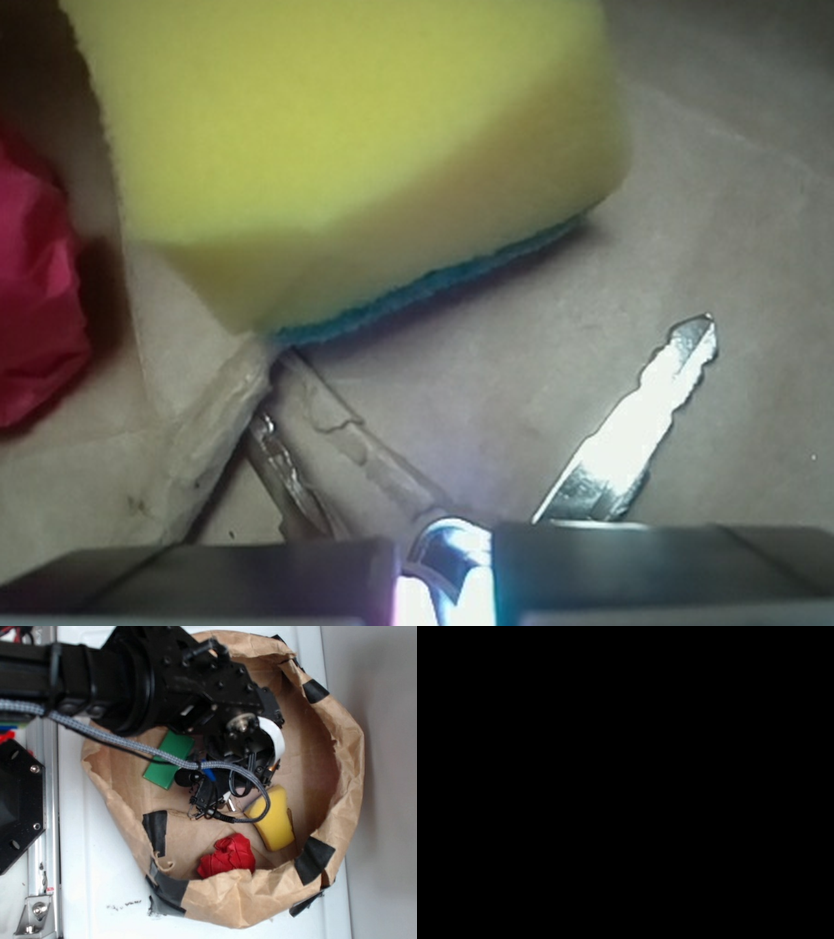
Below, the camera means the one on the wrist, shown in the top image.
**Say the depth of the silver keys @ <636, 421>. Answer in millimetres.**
Approximately 75 millimetres.

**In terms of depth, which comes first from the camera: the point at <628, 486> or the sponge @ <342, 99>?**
The nearer one is the sponge @ <342, 99>.

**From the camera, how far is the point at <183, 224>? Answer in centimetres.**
Roughly 5.2 centimetres from the viewpoint.

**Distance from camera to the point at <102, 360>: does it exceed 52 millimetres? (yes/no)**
Yes.

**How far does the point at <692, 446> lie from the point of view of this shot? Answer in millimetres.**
Around 74 millimetres.

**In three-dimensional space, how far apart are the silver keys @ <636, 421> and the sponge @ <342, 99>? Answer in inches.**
I get 2.0 inches.

